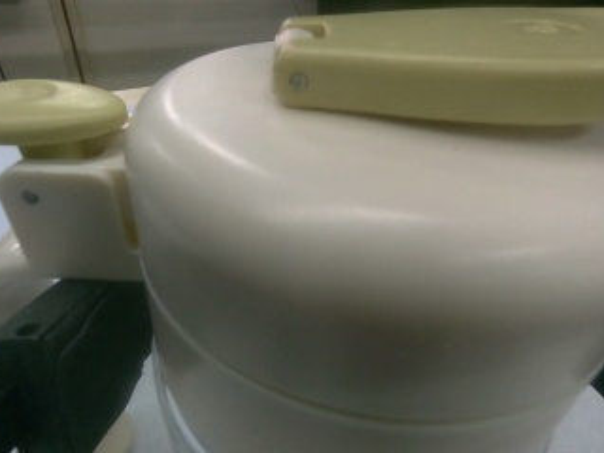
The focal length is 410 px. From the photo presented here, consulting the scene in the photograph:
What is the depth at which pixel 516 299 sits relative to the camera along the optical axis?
3.9cm

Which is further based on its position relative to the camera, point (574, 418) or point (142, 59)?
point (142, 59)

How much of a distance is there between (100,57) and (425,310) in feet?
4.91

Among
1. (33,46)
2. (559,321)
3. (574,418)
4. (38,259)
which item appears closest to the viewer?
(559,321)

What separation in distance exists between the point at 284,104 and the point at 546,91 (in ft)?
0.11

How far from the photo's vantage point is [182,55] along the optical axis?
4.536ft

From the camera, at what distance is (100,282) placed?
0.223ft

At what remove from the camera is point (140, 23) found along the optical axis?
1284 mm

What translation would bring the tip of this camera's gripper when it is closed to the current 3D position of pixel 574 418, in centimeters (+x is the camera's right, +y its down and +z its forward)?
(8.8, 6.3, 3.4)

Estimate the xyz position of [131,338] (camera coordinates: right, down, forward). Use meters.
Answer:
(-0.031, 0.020, 0.074)

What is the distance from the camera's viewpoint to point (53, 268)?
0.07 metres

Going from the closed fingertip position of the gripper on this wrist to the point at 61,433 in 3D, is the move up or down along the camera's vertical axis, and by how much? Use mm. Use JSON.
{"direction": "down", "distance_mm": 23}

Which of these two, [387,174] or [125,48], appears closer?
[387,174]

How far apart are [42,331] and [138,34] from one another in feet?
4.81

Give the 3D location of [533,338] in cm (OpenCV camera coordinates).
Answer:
(2.4, 1.2, 4.1)

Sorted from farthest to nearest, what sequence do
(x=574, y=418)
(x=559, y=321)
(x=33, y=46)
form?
1. (x=33, y=46)
2. (x=574, y=418)
3. (x=559, y=321)

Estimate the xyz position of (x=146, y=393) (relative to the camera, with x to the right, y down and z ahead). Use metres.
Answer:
(-0.055, 0.059, 0.145)

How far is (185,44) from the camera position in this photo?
53.92 inches

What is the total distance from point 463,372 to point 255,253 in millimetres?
25

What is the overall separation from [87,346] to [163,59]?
1.48 m

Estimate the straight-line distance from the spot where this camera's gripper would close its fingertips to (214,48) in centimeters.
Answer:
147.5

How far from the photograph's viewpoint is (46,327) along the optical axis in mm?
58

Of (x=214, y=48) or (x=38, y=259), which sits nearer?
(x=38, y=259)

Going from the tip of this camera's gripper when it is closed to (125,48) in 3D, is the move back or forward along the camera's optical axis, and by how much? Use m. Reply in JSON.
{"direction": "forward", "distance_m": 1.186}

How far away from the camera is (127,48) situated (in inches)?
51.23

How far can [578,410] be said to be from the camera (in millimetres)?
149

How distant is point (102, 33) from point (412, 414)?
148.6 cm
